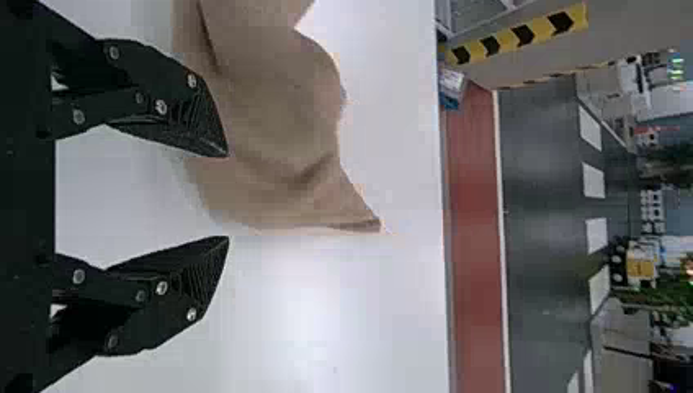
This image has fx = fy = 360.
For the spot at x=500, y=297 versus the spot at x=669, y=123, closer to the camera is the spot at x=500, y=297.
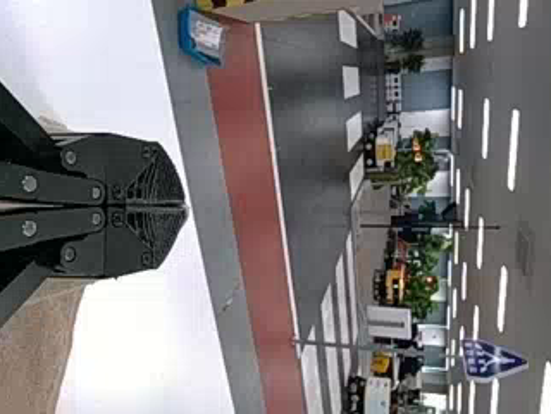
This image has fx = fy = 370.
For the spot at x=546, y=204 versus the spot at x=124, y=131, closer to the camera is the spot at x=124, y=131.
